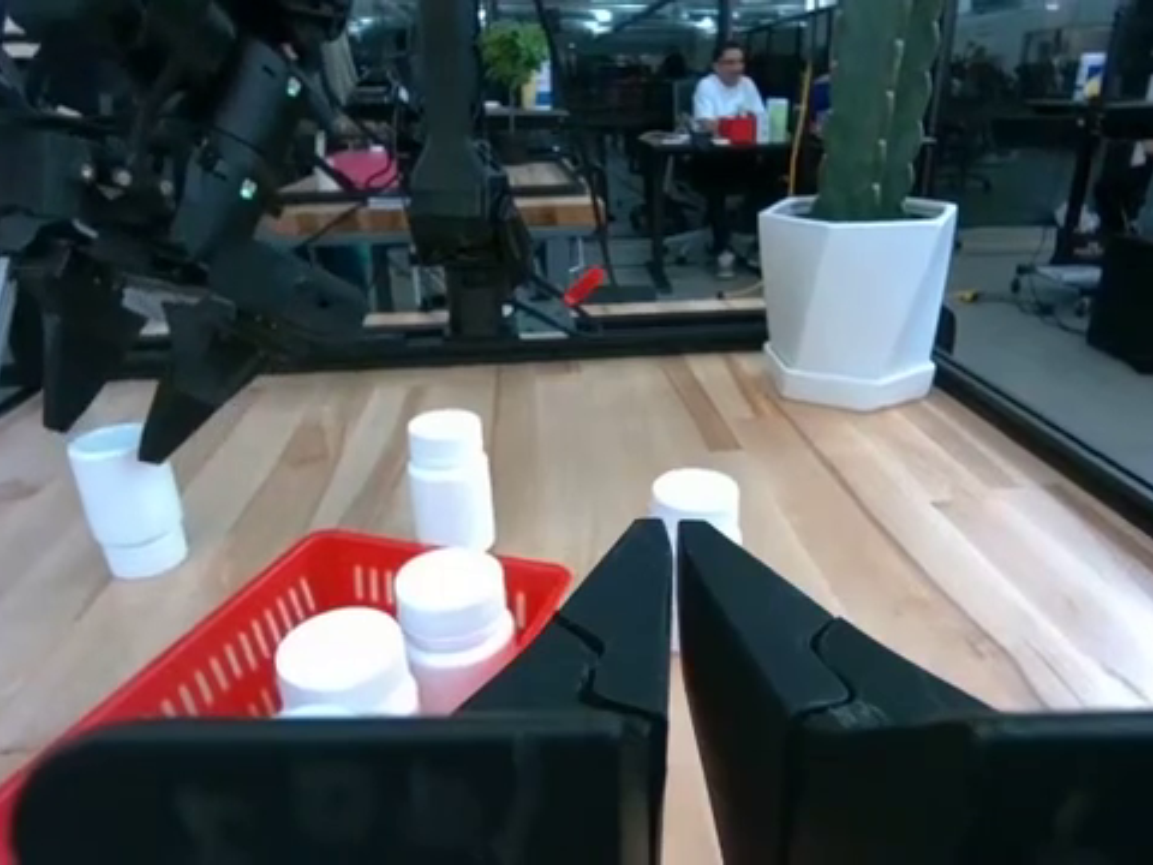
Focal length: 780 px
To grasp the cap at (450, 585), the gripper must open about 0.03 meters.
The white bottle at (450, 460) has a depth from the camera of 0.38 meters.
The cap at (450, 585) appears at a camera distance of 0.26 meters.
